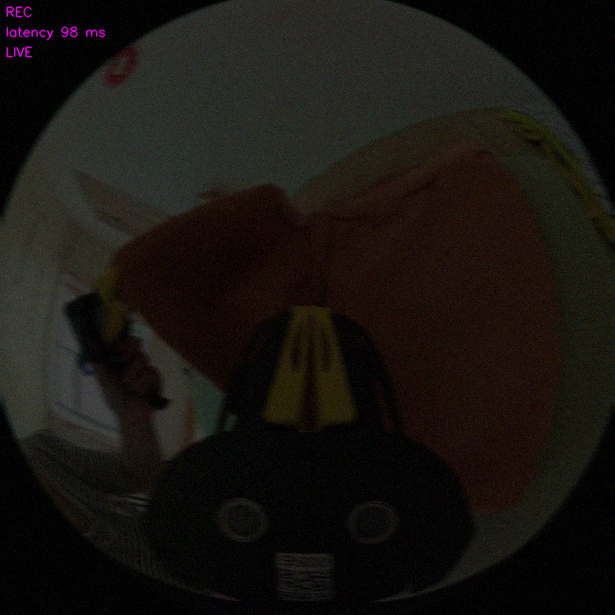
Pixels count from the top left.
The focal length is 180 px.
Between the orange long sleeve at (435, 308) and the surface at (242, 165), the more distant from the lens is the surface at (242, 165).
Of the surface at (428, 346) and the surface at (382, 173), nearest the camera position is the surface at (428, 346).
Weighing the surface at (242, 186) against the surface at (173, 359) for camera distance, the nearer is the surface at (242, 186).
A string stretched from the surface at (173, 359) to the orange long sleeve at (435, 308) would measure 126.7 inches.
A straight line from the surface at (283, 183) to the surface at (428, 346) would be 29.6 inches long.
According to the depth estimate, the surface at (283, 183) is 24.2 inches from the camera.
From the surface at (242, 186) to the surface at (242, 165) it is 4.6 inches.
